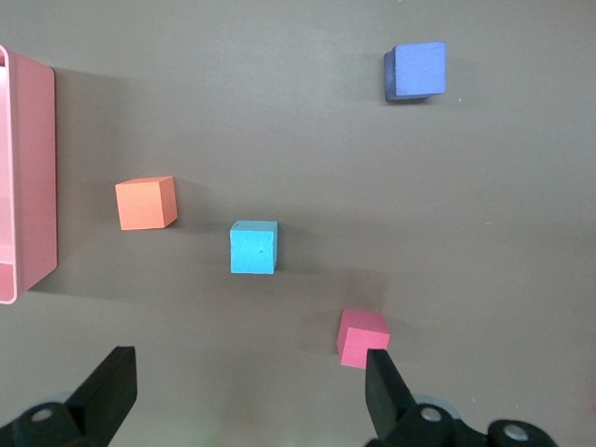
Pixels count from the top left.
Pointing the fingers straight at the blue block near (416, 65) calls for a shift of 18 cm right and 21 cm up.
